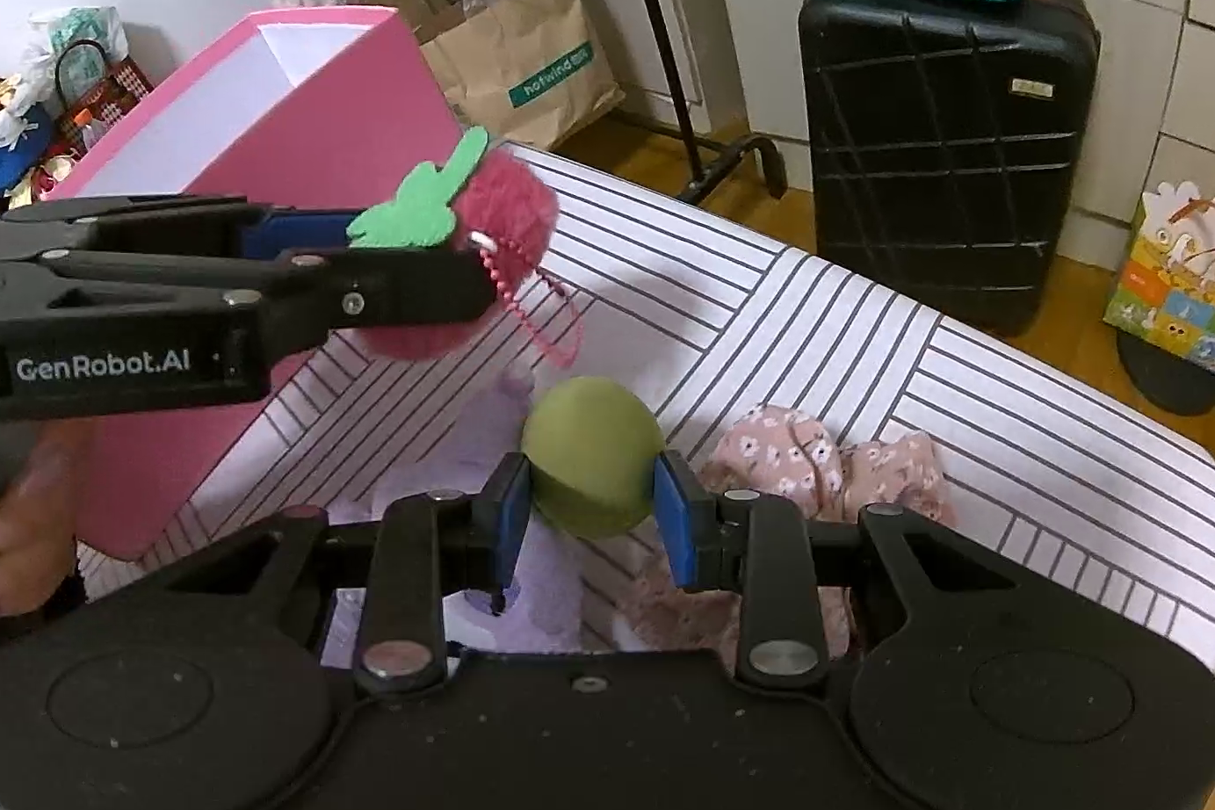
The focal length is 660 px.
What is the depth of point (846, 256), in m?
0.879
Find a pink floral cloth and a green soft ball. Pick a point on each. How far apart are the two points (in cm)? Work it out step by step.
Pink floral cloth: pixel (810, 469), depth ≈ 16.2 cm
Green soft ball: pixel (590, 452), depth ≈ 14.0 cm
Difference across the image ≈ 5.8 cm
Depth difference = 16.2 − 14.0 = 2.2 cm
Total distance = √(difference across the image² + depth difference²) = √(5.8² + 2.2²) = 6.2 cm
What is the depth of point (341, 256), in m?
0.133
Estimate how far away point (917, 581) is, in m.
0.066
